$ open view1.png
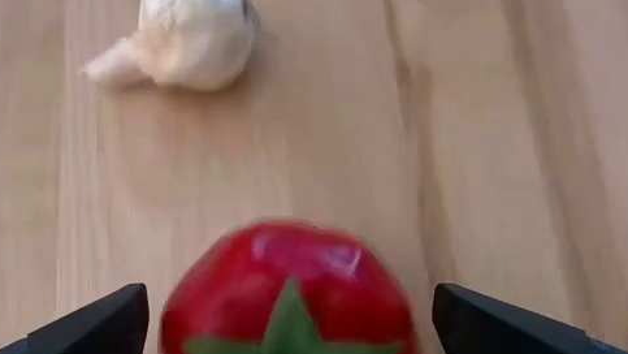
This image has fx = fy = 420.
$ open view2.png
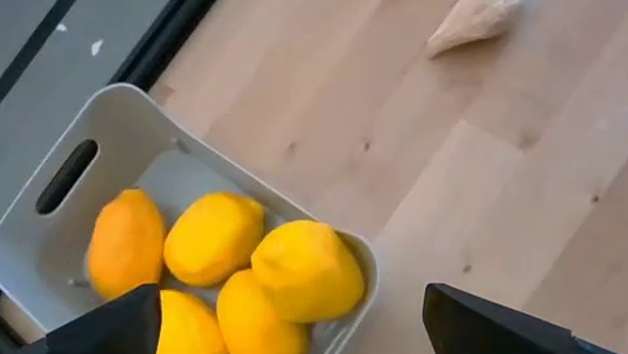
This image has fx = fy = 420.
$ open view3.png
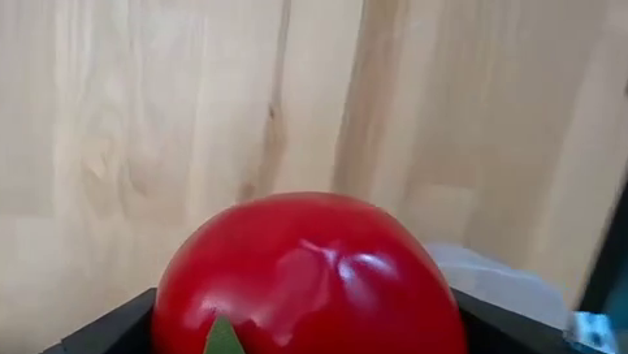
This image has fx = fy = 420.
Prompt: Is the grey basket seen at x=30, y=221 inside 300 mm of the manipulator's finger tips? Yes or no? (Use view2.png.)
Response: yes

